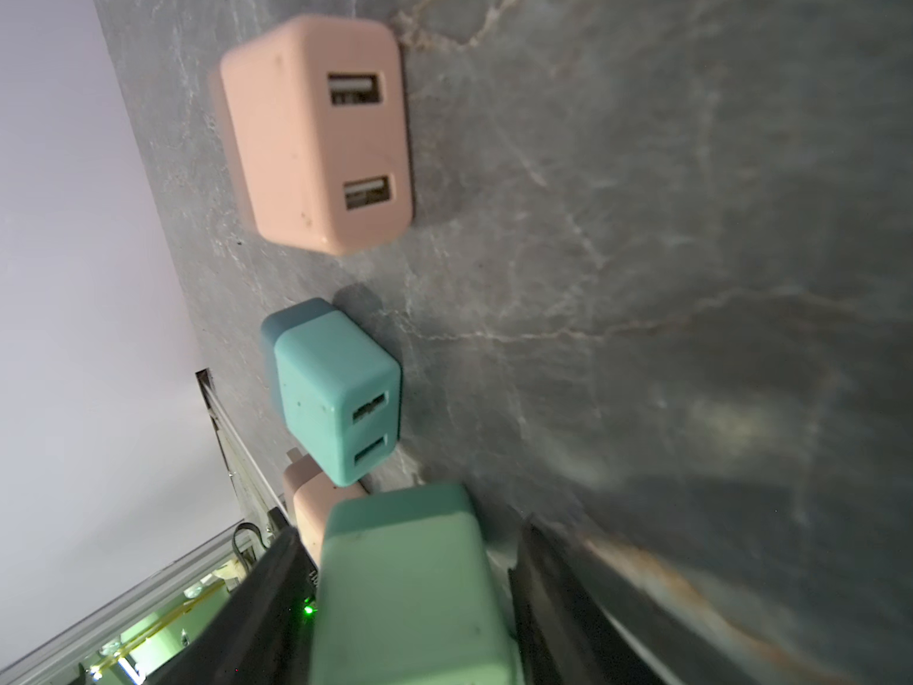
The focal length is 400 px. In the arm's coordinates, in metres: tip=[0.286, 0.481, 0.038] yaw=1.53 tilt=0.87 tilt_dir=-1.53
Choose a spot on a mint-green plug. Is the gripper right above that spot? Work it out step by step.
Mint-green plug: at (407, 589)
Spot straight below the gripper: (406, 556)
Offset right in the image ~ 0.006 m
Offset up in the image ~ 0.002 m
Image right, in the arm's axes = (cos(yaw), sin(yaw)) = (cos(1.53), sin(1.53)) = (0.041, 0.999)
Image up, in the arm's axes = (-sin(yaw), cos(yaw)) = (-0.999, 0.041)
Move = offset right * image right + offset up * image up = 0.006 * (0.041, 0.999) + 0.002 * (-0.999, 0.041) = (-0.002, 0.006) m
Target = tip + move = (0.286, 0.481) + (-0.002, 0.006) = (0.284, 0.487) m
Length of the move = sqrt((-0.002)**2 + 0.006**2) = 0.006 m
Lined up (within 0.02 m)? 0.006 < 0.02, so yes
